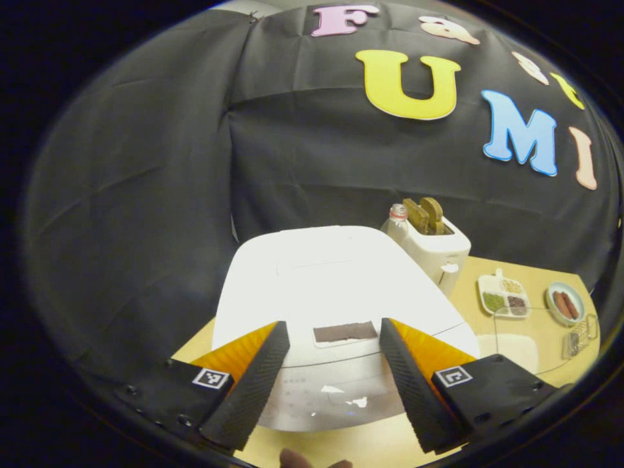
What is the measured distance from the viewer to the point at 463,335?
12.6 cm

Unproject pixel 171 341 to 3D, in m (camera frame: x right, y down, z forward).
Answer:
(-0.530, 0.435, 0.534)

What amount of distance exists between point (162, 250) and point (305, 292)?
1.863 feet

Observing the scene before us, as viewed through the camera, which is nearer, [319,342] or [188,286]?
[319,342]

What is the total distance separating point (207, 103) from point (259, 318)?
0.80m

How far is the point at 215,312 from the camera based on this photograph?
0.74 m

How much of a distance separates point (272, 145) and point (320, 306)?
60.6 cm

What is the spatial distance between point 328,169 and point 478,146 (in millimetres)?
463

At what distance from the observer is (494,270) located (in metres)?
0.48

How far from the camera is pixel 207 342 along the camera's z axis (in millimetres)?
363

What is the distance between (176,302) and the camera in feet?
1.89

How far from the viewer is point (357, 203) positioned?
604mm

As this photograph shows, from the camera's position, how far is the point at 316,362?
0.13 m

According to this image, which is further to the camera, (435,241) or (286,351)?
(435,241)

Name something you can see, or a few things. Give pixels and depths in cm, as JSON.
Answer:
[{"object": "bottle", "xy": [396, 214], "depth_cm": 40.3}]

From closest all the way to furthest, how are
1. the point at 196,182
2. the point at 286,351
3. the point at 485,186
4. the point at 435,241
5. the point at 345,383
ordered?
1. the point at 345,383
2. the point at 286,351
3. the point at 435,241
4. the point at 485,186
5. the point at 196,182

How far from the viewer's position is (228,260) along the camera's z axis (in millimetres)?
792

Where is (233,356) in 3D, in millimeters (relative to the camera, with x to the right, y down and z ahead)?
(-47, 78, 93)
